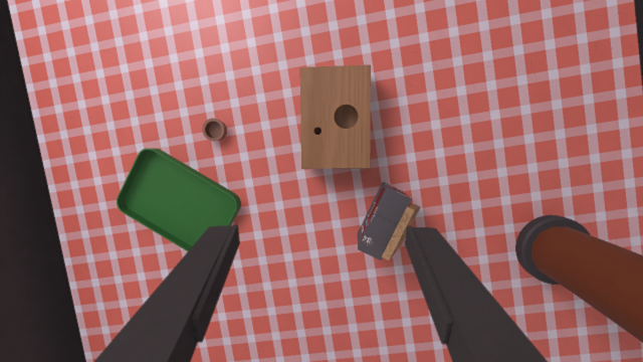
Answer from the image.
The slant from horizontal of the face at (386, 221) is 0 degrees.
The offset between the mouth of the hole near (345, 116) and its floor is 2.4 centimeters.
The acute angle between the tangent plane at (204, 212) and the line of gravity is 90 degrees.
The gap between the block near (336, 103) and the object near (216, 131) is 11.4 centimeters.
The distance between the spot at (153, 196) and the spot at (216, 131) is 14.0 centimeters.
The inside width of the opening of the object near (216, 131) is 2.4 centimeters.
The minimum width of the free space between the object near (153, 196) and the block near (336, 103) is 11.0 centimeters.
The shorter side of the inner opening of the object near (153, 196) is 10.2 centimeters.
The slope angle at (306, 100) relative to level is 0 degrees.
